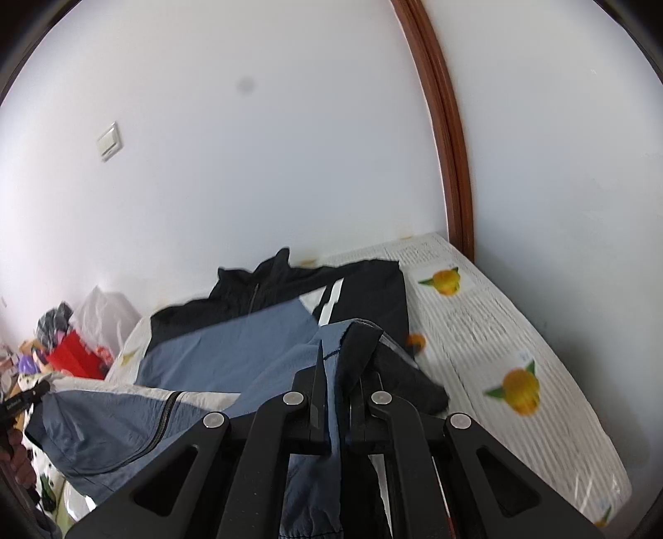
Is the sheet at [497, 353] less than 40 cm out from the lens? (Y/N)
Answer:
Y
Say which is nearer to the lens: the spot at [187, 201] or the spot at [516, 324]. Answer in a sentence.
Answer:
The spot at [516, 324] is closer.
Roughly how far is the sheet at [497, 353] from the jacket at [232, 344] in the actual scene? [centimetres] A rough figure will do. Tell me briefly.
Answer:
Just about 40 cm.
Work out how far the jacket at [232, 344] is from the camera's viewpoint. [centimetres] A rough figure will do. Answer in a sentence.
Answer:
It's about 40 cm away.
Camera-wise, the spot at [477, 234] or the spot at [503, 361], which is closer? Answer in a sentence.
Answer:
The spot at [503, 361] is nearer the lens.
